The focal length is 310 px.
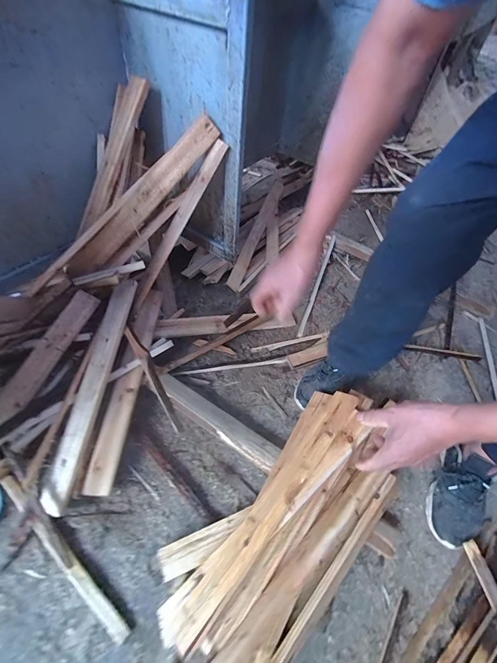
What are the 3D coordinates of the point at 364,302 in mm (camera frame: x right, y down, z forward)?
(221, -55, 577)

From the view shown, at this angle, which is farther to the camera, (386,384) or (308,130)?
(308,130)

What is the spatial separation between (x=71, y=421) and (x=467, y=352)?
110.3 centimetres

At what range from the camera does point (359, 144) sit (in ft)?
1.149

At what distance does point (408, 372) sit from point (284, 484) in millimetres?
538

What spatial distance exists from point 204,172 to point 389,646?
3.215 feet

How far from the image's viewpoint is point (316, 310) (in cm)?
101.6

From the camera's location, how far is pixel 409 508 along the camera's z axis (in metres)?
0.680

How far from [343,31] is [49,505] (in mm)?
1546

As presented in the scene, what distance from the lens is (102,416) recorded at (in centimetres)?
68.1

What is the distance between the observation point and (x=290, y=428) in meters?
0.771

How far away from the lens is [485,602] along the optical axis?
576 millimetres

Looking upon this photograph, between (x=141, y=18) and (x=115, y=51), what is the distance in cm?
10.2

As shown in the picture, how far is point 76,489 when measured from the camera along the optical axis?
61.0 centimetres

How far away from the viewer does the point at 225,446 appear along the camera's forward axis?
2.401 ft

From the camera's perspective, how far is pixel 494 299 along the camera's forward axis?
1109mm

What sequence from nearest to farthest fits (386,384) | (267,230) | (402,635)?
(402,635) → (386,384) → (267,230)

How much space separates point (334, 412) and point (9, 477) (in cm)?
66.9

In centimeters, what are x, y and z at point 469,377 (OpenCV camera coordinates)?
(65.8, 13.6, 90.3)

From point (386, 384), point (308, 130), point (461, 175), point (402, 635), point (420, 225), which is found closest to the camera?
point (461, 175)

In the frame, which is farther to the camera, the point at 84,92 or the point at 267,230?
the point at 267,230

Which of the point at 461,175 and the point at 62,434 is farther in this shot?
the point at 62,434

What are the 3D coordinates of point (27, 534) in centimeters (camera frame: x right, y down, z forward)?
(-41.5, 38.1, 58.7)
